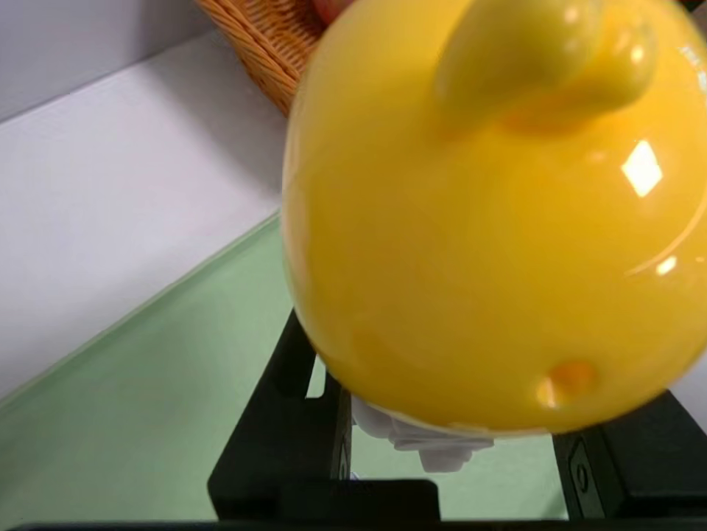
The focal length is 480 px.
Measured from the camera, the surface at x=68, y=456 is 27 centimetres away.
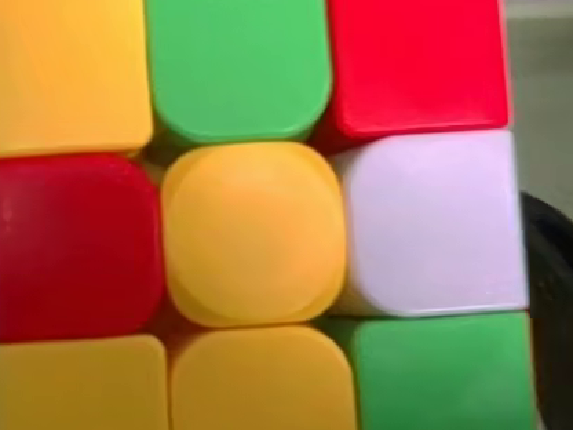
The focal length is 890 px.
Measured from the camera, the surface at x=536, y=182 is 16 centimetres away.
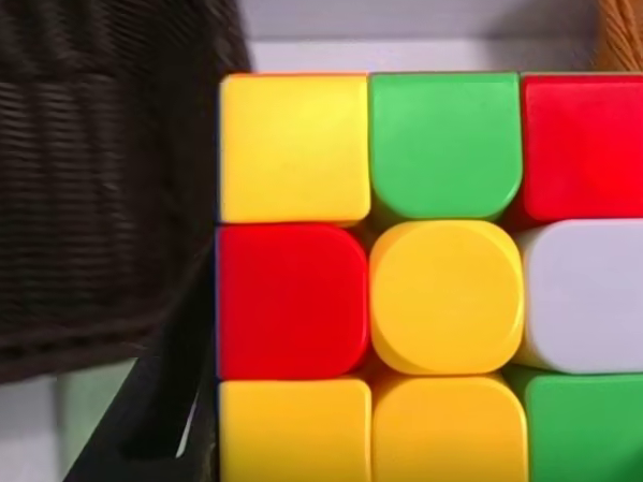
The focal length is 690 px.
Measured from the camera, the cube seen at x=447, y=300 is 8 centimetres away.
